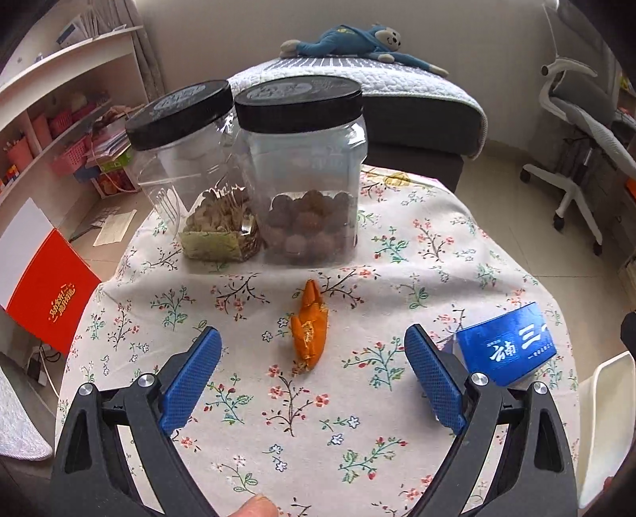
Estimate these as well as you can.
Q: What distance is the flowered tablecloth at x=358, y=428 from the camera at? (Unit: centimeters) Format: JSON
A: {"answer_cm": 14.7}
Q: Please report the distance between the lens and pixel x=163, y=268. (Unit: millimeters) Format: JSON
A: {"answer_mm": 243}
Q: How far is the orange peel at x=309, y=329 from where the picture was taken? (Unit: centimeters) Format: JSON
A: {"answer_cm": 17.6}
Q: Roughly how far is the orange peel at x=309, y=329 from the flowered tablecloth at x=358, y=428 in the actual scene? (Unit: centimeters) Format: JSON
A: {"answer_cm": 8.5}
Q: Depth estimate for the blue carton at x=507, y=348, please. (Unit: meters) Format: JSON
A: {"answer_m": 0.132}
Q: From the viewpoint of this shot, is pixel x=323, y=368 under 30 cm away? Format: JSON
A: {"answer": true}
